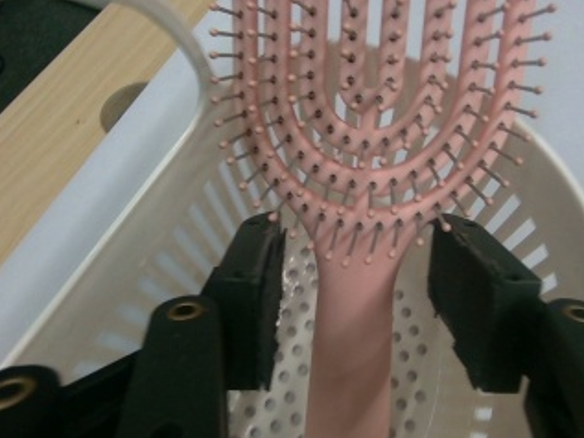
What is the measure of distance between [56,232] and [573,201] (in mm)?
226

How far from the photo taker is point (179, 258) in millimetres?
123

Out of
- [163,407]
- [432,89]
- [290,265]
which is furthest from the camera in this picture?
[290,265]

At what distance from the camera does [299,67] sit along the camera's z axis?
82 mm

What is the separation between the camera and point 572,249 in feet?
0.289

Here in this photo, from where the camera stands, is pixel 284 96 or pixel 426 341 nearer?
pixel 284 96

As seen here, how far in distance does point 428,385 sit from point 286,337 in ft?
0.205

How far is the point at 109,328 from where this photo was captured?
10.6cm

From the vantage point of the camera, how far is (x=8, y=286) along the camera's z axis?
0.203 m

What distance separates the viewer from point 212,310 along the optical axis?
0.069m

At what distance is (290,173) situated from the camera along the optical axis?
89 mm

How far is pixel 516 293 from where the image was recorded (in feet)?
0.218

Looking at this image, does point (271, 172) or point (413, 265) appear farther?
point (413, 265)

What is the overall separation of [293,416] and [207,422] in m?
0.128

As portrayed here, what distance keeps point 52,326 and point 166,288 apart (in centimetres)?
3.8

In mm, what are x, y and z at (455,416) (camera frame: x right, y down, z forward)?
(60, 72, 141)

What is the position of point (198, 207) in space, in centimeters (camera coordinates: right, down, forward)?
(-2.8, -0.4, 12.1)

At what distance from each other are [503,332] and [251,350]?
0.046 metres

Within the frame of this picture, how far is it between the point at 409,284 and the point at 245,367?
0.120 meters

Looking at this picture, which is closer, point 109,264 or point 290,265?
point 109,264

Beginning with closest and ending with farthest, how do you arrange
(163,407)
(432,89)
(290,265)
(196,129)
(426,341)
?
(163,407) → (432,89) → (196,129) → (426,341) → (290,265)

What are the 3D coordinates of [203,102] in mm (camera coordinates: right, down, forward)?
(-20, -27, 93)

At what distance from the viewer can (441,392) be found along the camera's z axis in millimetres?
155
